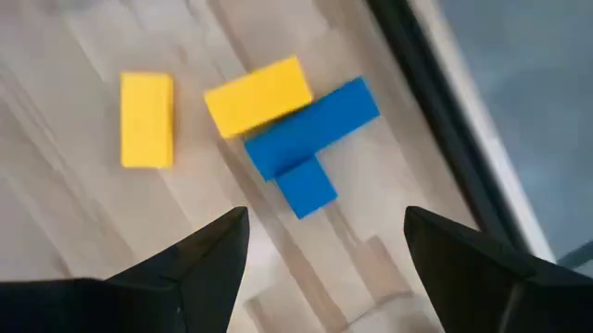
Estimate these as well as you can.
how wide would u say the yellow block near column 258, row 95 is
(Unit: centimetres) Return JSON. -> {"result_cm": 3.0}
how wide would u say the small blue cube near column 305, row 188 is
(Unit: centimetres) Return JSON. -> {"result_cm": 2.9}
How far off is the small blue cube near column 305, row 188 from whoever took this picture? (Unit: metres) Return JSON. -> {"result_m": 0.190}
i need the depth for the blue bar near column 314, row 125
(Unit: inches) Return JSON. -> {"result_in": 7.8}
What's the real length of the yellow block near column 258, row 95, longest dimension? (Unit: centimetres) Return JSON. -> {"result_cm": 6.1}
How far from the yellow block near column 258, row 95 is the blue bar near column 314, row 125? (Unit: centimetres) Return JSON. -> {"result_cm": 4.2}
